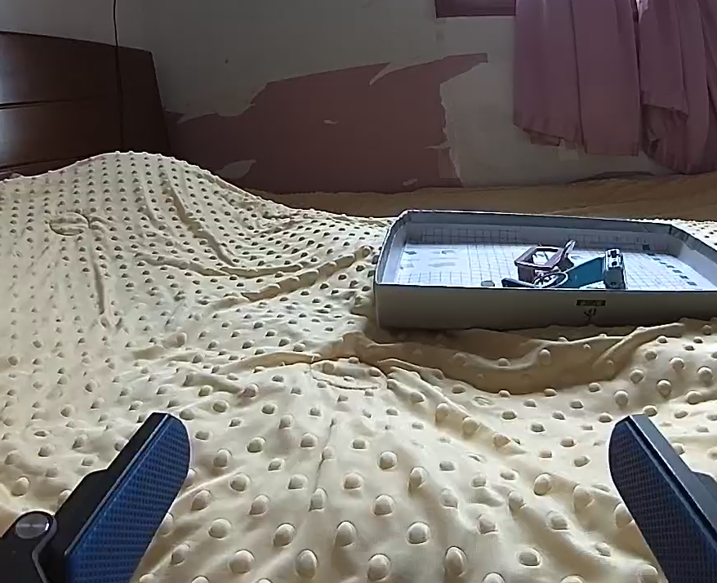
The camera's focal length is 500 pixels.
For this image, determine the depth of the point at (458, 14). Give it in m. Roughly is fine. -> It's 1.23 m away.
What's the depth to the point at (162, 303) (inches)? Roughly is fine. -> Its depth is about 18 in.
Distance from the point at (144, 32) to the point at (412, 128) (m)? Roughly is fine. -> Roughly 0.88 m in a straight line.
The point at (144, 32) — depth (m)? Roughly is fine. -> Close to 1.28 m.
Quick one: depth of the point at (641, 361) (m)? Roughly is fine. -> It's roughly 0.30 m from the lens.
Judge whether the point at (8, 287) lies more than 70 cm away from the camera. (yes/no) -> no
